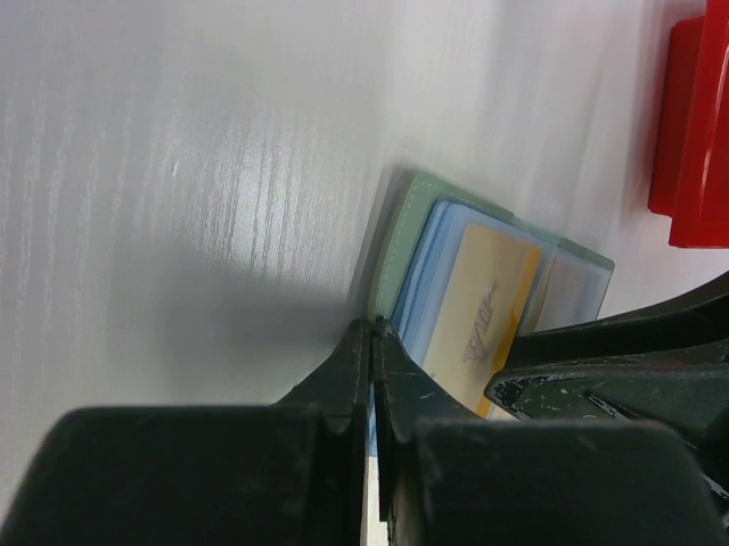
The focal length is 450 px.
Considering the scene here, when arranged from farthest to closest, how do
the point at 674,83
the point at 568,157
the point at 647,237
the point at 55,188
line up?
1. the point at 647,237
2. the point at 674,83
3. the point at 568,157
4. the point at 55,188

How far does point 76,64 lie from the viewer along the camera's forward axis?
0.287ft

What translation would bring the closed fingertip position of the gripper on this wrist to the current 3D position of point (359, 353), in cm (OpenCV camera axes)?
(-0.4, 0.0, -4.0)

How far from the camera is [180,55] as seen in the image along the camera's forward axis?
9.8 centimetres

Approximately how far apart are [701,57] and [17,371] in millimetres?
280

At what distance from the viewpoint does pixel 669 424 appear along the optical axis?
0.148 m

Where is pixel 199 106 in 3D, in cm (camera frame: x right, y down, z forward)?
(-4.0, -3.9, 10.3)

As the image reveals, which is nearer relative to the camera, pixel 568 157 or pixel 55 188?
pixel 55 188

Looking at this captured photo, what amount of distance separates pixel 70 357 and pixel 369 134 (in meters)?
0.097

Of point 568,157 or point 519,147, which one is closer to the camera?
point 519,147

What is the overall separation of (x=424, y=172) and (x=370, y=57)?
0.127 ft

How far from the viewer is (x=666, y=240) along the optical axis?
291 mm

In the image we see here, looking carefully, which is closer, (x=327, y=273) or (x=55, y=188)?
(x=55, y=188)

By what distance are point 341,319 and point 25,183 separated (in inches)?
3.44

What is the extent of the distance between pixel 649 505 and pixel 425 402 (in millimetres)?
52

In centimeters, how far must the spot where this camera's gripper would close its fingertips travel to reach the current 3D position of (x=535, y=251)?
8.1

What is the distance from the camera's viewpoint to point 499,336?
0.593ft

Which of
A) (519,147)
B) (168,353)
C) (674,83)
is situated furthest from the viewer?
(674,83)

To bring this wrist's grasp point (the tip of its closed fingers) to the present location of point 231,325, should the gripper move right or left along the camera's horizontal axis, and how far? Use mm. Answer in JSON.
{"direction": "left", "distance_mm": 39}

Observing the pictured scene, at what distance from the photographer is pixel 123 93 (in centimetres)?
9.3

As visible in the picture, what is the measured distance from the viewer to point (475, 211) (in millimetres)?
158

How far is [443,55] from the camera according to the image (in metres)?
0.142

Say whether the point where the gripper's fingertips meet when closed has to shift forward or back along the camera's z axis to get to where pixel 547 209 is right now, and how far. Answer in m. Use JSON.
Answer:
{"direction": "forward", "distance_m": 0.049}

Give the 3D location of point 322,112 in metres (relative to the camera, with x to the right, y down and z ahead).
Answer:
(-0.013, -0.044, 0.122)

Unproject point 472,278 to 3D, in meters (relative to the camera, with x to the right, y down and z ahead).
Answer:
(0.037, 0.002, 0.161)

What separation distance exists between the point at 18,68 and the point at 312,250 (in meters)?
0.076

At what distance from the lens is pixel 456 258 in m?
0.154
